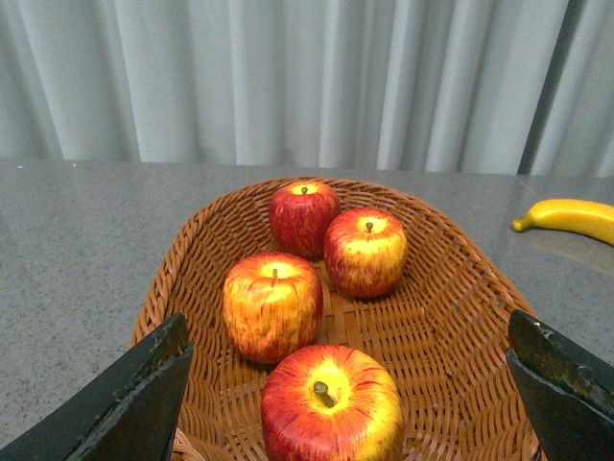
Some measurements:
TCP approach offset of the round red-streaked apple near (331, 402): 3.3 cm
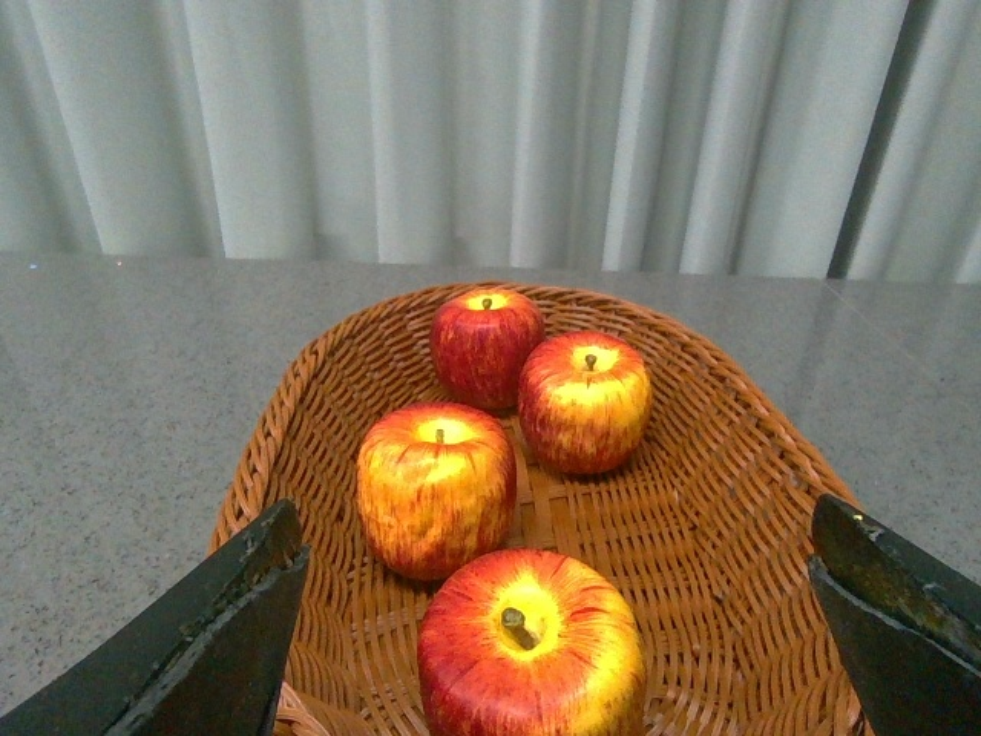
TCP approach offset of the round red-streaked apple near (529, 640): 3.4 cm
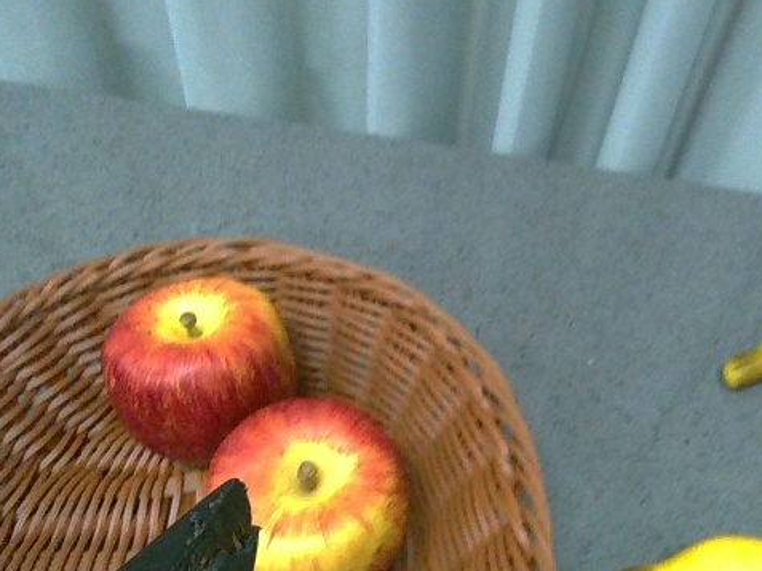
TCP approach offset of the apple basket near (50, 493): 11.9 cm
